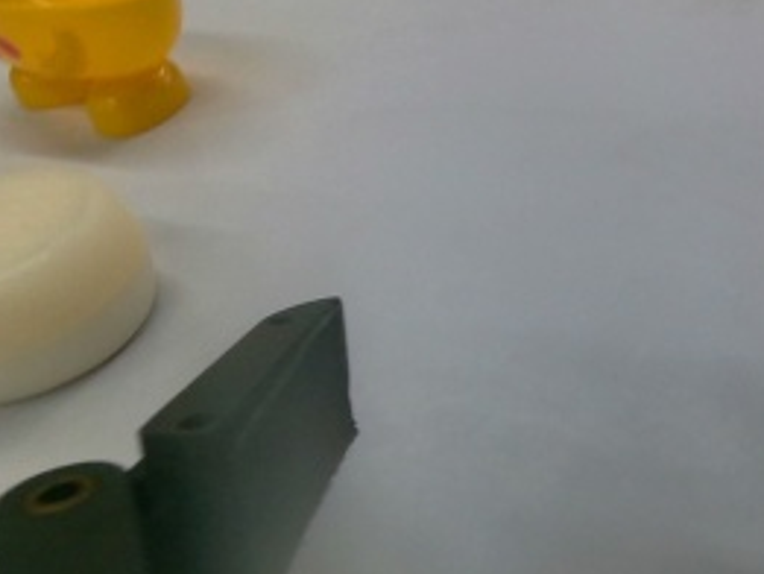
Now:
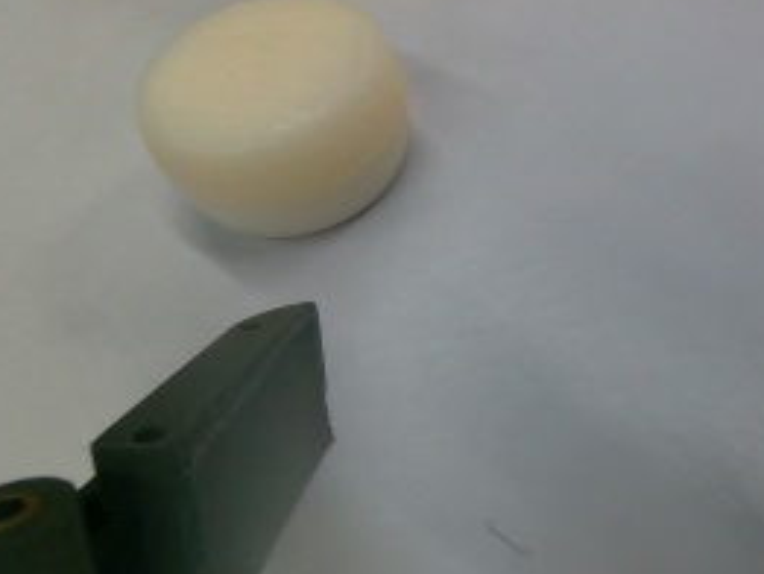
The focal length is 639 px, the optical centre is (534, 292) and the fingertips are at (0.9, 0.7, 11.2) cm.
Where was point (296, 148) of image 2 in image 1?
[18, 293]
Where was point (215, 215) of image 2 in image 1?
out of view
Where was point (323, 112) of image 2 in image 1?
[48, 257]
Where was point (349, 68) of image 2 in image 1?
[76, 218]
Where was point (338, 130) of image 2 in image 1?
[67, 271]
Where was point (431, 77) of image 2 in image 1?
[178, 234]
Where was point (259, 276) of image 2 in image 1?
out of view
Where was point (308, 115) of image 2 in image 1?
[29, 263]
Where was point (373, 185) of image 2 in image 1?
[120, 330]
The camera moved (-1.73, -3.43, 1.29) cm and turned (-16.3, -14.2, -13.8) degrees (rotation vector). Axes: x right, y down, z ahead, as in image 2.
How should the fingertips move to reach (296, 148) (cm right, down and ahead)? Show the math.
Match in image 1: (18, 293)
Lens distortion: small
Without the rotation = (18, 293) rotated by (16.3, 14.2, 13.8) degrees = (250, 24)
Parallax in y = 24 − 148 = -124 px
Pixels from centre = 24 − 292 = -268 px
Depth = (focal length × move down − pixels from centre × move ahead) ÷ parallax = (639 × (-3.43) − (-268) × 1.29) ÷ (-124) = (-2191.77 − (-345.72)) ÷ (-124) = -1846.05 ÷ (-124) = 14.9 cm
Right of the camera = (x − centre x) × depth ÷ focal length = (296 − 534) × 14.9 ÷ 639 = -5.5 cm
Down from the camera = (y − centre y) × depth ÷ focal length = (148 − 292) × 14.9 ÷ 639 = -3.4 cm
From the fingertips = (right, down, depth) − fingertips = (-5.5, -3.4, 14.9) − (0.9, 0.7, 11.2) = (-6.4, -4.1, 3.7) cm
Is that point where the fingertips would close? no
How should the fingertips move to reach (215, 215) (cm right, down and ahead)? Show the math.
Match in image 1: out of view, so can't triangulate
Depth by eye ≈ 16.0 cm
Right of the camera = (x − centre x) × depth ÷ focal length = (215 − 534) × 16.0 ÷ 639 = -8.0 cm
Down from the camera = (y − centre y) × depth ÷ focal length = (215 − 292) × 16.0 ÷ 639 = -1.9 cm
From the fingertips = (right, down, depth) − fingertips = (-8.0, -1.9, 16.0) − (0.9, 0.7, 11.2) = (-8.9, -2.6, 4.8) cm
Is that point where the fingertips would close? no
